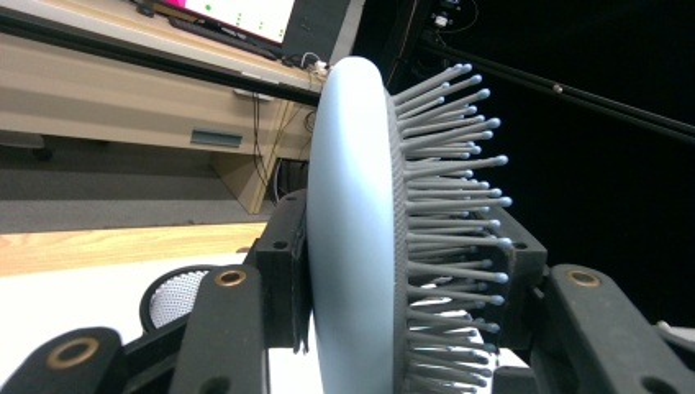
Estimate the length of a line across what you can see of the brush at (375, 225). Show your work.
Real size ≈ 4.5 cm
Edges: (307, 225), (499, 225)
Size in pixels = 499 − 307 = 192 px
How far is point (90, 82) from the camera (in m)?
1.13
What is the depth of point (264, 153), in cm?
166.1
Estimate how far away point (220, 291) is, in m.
0.07
